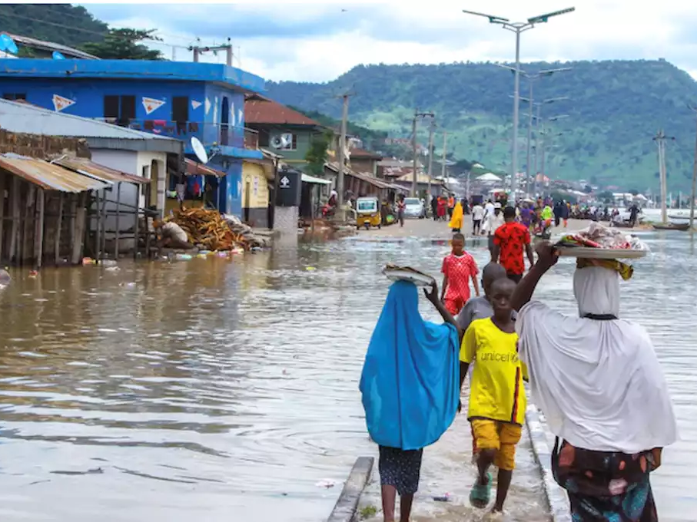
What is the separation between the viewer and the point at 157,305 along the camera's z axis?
17.8 meters

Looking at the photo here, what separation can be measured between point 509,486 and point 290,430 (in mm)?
2652

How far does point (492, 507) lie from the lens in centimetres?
687

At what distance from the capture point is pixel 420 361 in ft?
20.7

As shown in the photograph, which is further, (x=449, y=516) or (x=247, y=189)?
(x=247, y=189)

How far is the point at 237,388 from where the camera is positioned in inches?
432

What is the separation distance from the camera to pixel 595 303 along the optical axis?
16.9ft

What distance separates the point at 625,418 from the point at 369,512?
2.13 m

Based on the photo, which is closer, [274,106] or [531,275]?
[531,275]

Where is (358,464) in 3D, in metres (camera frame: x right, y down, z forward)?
(0.06, 1.23, 7.59)

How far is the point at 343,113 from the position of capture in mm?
56100

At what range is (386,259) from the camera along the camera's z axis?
31.1m

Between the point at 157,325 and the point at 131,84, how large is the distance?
29149 mm

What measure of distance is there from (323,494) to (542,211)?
1549 inches

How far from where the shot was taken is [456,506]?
7.00 meters

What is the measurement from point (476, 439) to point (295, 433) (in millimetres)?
2598

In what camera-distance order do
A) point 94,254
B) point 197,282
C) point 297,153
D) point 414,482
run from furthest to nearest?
point 297,153, point 94,254, point 197,282, point 414,482

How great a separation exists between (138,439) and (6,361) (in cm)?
396

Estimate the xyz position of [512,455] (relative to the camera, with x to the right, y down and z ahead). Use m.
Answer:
(0.89, 1.06, 6.79)

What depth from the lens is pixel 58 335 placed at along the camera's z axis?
1433 cm

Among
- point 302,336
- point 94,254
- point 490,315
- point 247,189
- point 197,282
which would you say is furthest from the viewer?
point 247,189

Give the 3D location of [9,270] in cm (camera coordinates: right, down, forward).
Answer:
(-625, 18, 2323)
